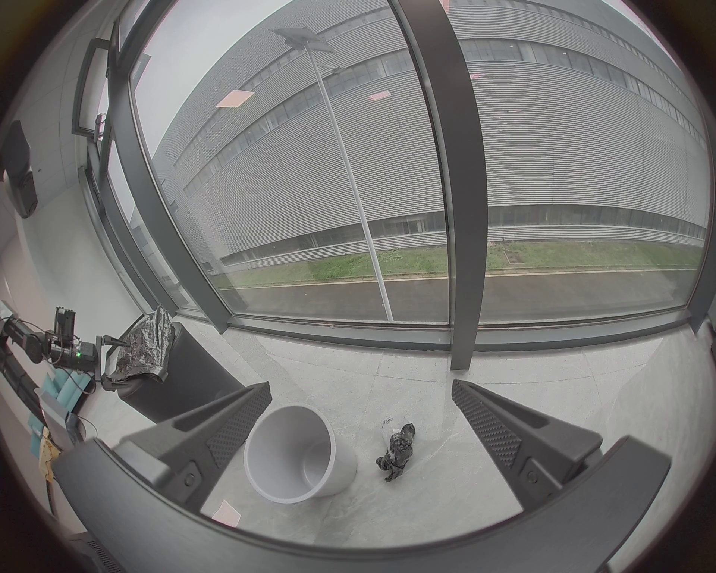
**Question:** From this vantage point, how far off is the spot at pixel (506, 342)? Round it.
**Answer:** 55 cm

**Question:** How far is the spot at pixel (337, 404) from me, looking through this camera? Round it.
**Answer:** 62 cm

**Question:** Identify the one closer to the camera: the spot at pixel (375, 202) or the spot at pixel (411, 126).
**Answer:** the spot at pixel (411, 126)

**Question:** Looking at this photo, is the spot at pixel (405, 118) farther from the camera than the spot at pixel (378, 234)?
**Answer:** no

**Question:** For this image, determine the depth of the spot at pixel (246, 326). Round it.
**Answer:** 112 cm

